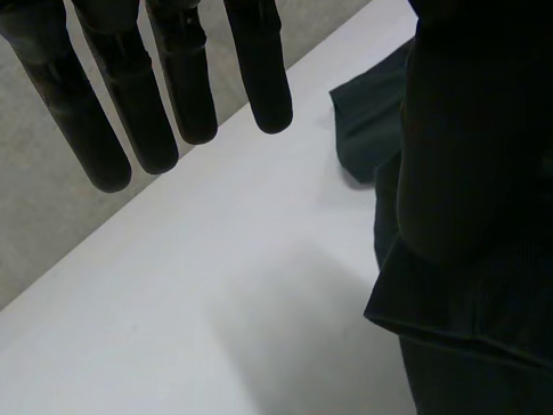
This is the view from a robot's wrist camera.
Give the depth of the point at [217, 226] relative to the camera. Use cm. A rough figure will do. 44 cm
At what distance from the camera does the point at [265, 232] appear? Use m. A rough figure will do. 0.38 m
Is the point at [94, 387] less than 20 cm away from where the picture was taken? no
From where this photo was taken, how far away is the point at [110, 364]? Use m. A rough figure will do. 0.36 m
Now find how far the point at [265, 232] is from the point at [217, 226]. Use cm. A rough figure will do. 8 cm
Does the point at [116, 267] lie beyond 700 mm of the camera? no
